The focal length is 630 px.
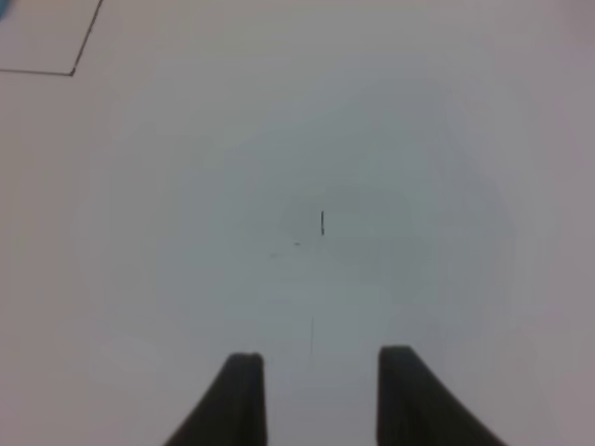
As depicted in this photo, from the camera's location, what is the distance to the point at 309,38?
1.868 feet

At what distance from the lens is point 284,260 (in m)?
0.424

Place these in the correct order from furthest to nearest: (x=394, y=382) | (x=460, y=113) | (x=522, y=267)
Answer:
1. (x=460, y=113)
2. (x=522, y=267)
3. (x=394, y=382)

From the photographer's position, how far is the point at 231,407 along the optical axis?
0.094 m

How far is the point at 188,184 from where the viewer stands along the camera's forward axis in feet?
1.486

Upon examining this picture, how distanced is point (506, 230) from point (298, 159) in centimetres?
15.9

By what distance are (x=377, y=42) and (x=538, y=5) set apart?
7.26 inches

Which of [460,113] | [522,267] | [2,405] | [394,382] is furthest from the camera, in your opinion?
[460,113]

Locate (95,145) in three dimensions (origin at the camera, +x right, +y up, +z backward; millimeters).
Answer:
(-148, 57, -466)

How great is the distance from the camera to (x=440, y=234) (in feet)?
1.478

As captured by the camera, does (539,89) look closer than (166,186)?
No

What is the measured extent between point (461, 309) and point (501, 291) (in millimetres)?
33

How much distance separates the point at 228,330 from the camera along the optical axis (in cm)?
38.8

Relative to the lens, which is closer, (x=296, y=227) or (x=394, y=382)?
(x=394, y=382)

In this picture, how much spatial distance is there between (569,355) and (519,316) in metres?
0.037

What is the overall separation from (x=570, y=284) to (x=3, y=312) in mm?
362

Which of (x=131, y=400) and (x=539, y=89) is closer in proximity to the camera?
(x=131, y=400)

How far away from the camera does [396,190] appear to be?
0.471 m

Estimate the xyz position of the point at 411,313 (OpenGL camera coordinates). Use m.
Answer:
(0.073, -0.058, -0.409)

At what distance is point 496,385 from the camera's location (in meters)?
0.385

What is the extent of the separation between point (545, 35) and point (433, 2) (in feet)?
0.359

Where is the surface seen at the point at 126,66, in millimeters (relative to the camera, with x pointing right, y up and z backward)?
(-140, 128, -522)

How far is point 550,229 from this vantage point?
0.463 metres
